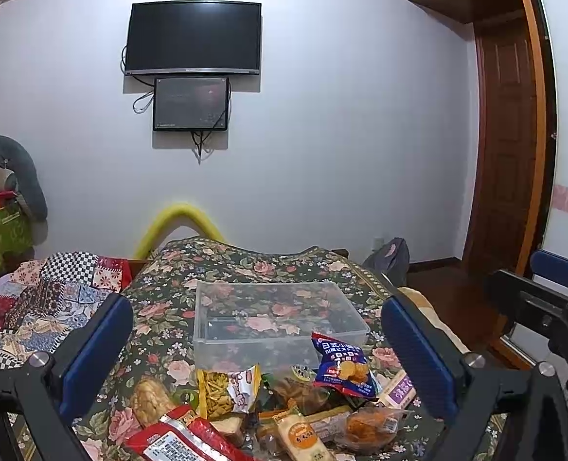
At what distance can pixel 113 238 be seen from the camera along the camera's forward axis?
153.8cm

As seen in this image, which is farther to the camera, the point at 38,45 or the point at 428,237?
the point at 428,237

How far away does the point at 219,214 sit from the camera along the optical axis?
5.474ft

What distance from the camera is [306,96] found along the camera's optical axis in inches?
62.39

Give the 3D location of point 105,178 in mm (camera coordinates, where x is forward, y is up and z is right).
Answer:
(1436, 280, -989)

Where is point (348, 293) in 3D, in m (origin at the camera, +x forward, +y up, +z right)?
(0.699, -0.152, 0.156)

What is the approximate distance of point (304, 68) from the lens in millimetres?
1533

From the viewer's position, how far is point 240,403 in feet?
0.947

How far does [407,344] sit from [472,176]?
245.6 cm

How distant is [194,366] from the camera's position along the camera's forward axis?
40.6 cm

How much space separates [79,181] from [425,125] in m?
2.254

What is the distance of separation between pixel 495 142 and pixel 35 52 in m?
3.149

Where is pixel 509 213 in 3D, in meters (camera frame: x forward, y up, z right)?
(1.669, 0.082, 1.600)

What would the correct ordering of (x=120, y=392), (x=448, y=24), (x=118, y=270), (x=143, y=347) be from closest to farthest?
1. (x=120, y=392)
2. (x=143, y=347)
3. (x=118, y=270)
4. (x=448, y=24)

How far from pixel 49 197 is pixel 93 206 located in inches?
12.29

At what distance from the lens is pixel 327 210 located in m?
1.830

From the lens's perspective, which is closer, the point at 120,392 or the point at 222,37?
the point at 120,392

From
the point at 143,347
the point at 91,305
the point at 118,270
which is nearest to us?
the point at 143,347

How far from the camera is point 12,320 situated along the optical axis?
1.940 feet

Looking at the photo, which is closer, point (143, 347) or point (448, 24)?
point (143, 347)

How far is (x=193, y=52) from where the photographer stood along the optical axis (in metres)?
1.296

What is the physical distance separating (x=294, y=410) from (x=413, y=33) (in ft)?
7.360

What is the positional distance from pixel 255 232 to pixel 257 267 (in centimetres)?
91.9
